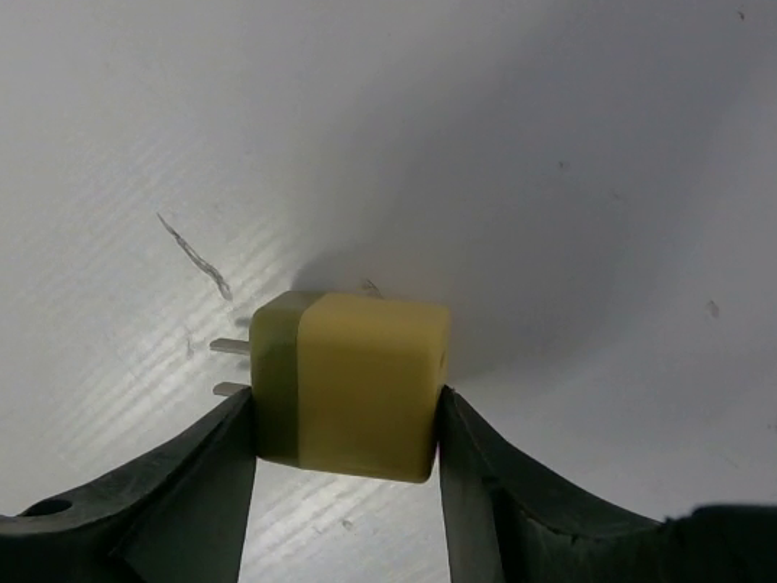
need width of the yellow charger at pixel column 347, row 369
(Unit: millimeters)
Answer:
44 millimeters.
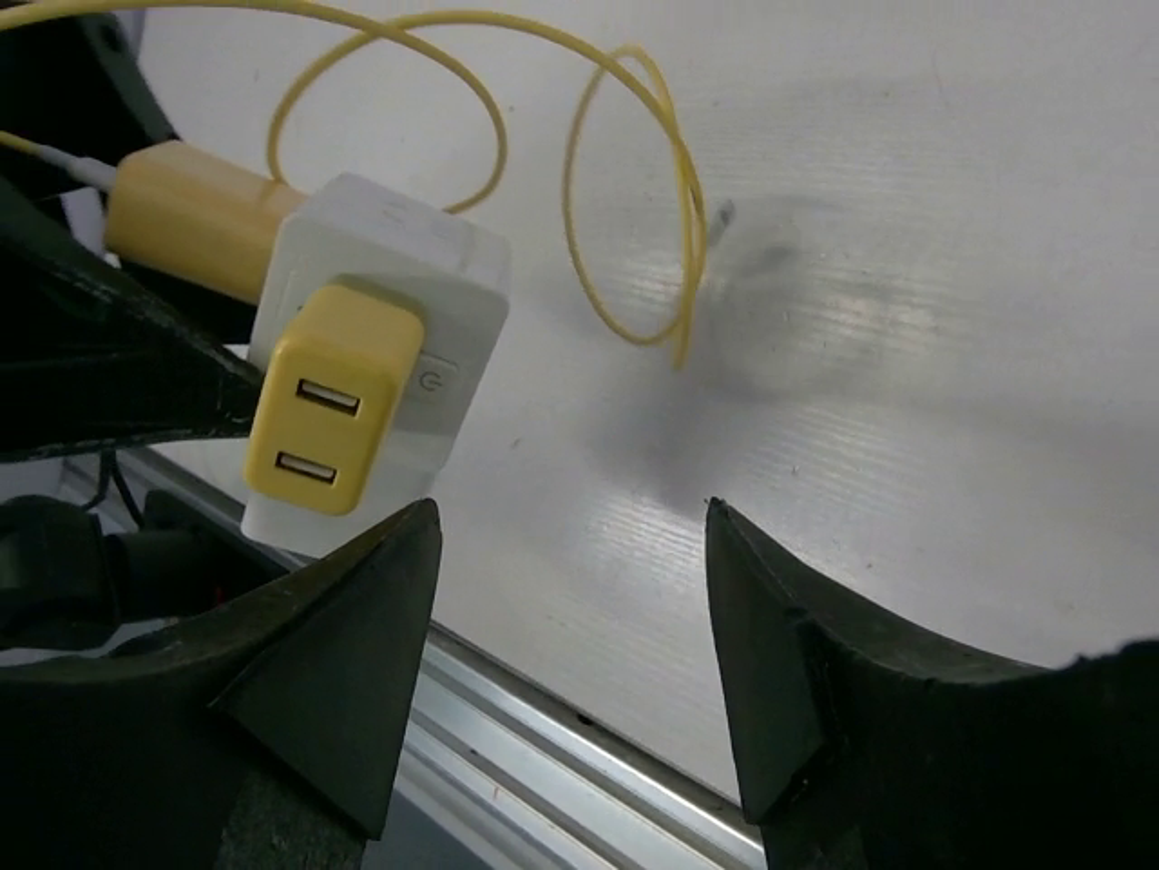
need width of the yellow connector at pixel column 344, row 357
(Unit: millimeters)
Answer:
27 millimeters.
